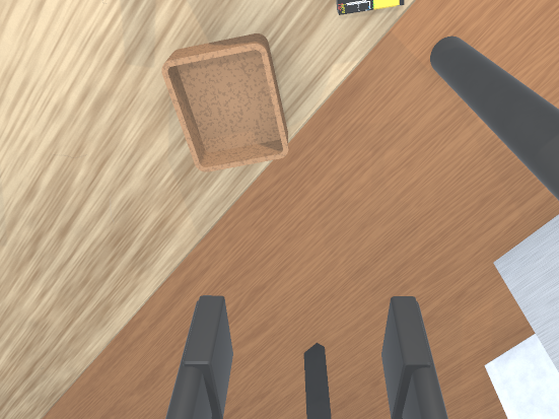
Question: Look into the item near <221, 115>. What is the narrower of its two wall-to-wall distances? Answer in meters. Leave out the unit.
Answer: 0.061

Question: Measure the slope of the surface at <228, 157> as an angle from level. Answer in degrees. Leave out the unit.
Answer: 90

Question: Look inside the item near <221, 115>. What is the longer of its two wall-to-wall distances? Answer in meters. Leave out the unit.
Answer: 0.073

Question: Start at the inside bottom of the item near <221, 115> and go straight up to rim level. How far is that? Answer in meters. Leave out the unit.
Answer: 0.025

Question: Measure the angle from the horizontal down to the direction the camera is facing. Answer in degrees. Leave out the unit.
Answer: 58

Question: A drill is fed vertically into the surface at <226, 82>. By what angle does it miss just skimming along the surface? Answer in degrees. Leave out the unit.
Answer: 90

